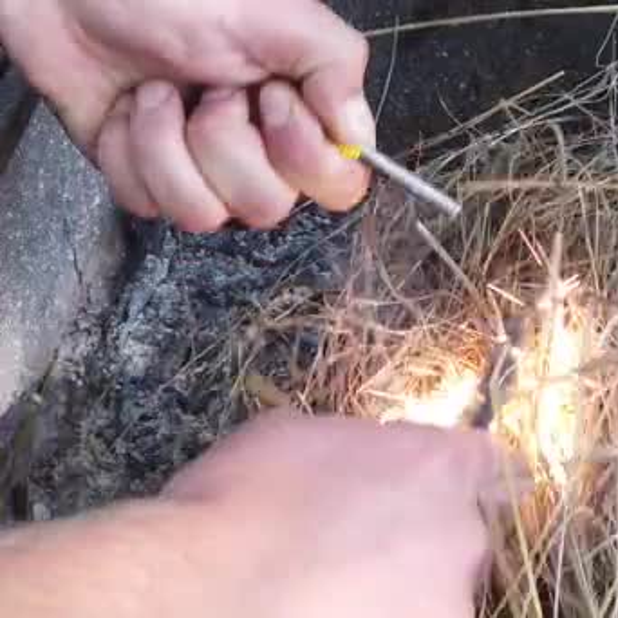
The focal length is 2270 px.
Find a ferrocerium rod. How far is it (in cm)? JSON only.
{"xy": [403, 177], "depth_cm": 69.6}
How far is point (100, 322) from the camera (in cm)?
93.4
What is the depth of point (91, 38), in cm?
71.9
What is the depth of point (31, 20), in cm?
71.7
